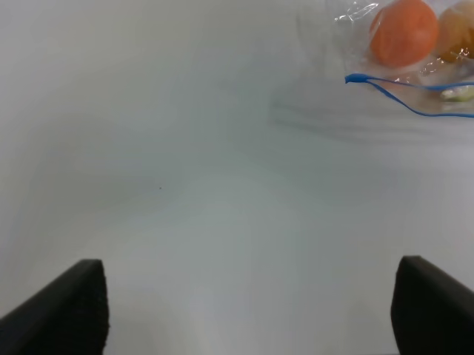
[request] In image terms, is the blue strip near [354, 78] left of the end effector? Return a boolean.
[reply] False
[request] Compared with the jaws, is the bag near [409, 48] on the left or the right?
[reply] right
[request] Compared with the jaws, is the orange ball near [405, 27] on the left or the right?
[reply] right
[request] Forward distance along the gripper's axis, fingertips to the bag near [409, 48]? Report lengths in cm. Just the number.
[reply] 33.9
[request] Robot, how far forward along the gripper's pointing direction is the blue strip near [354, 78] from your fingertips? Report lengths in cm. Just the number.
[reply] 34.9
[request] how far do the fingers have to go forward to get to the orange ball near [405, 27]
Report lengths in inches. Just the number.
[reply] 13.4
